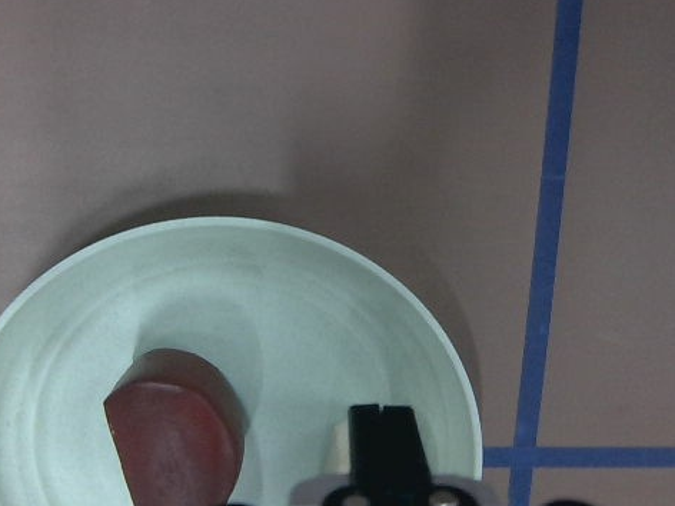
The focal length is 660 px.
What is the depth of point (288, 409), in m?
0.271
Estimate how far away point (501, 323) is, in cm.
27.3
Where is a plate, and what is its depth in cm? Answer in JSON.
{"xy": [295, 279], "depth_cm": 25.9}
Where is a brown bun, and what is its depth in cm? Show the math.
Pixel: (175, 436)
Edge pixels: (119, 455), (240, 415)
Apparent size = sqrt((240 - 119)^2 + (455 - 415)^2) = 127 px
Actual size: about 4.4 cm
Depth = focal length * actual size / apparent size = 660 * 4.4 / 127 = 22.9 cm
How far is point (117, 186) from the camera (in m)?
0.253
